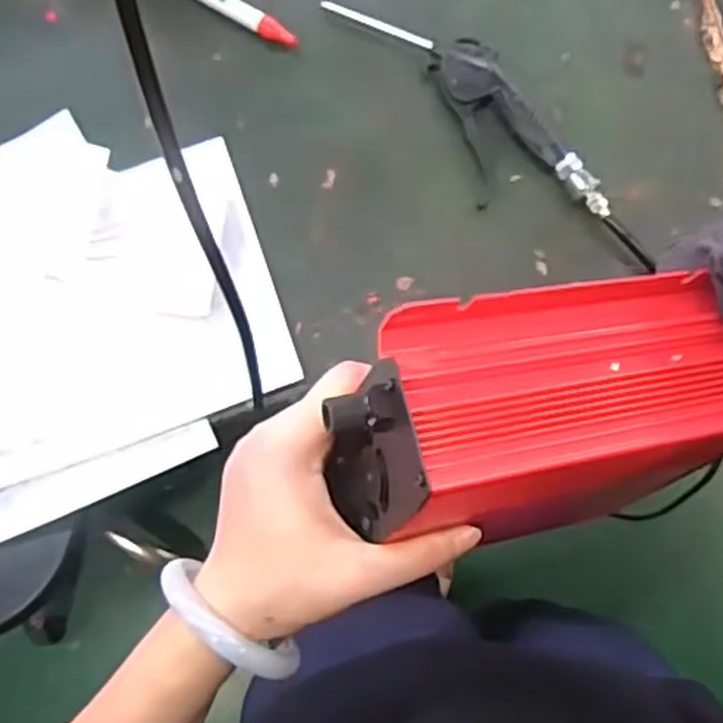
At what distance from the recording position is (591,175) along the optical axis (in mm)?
651

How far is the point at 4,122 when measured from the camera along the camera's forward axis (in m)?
0.69

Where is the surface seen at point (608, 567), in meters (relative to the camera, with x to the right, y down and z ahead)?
(0.347, 0.293, 1.124)

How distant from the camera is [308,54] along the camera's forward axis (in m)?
0.68

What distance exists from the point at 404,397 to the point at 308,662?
29.9 centimetres

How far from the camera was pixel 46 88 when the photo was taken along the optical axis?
27.38 inches

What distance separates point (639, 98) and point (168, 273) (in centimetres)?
39.8

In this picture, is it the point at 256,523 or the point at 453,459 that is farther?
the point at 256,523

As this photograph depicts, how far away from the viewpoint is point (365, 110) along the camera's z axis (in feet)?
2.23

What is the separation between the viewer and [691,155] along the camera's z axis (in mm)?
664

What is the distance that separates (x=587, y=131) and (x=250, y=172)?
0.888 ft

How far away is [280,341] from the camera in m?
0.64

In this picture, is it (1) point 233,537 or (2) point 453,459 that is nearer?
(2) point 453,459

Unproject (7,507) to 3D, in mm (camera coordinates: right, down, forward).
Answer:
(-275, 115, 618)

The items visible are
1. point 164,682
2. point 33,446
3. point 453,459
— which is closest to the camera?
point 453,459

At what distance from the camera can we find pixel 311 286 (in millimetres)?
656

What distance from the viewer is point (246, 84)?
2.232ft

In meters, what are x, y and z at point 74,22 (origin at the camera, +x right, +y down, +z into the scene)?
(-0.236, -0.275, 0.696)

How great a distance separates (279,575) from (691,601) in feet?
3.09

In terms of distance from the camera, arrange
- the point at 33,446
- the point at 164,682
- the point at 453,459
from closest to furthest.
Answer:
the point at 453,459 → the point at 164,682 → the point at 33,446

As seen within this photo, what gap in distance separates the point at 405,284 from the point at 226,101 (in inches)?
8.18

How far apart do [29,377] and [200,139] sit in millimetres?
232

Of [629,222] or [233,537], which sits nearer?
[233,537]
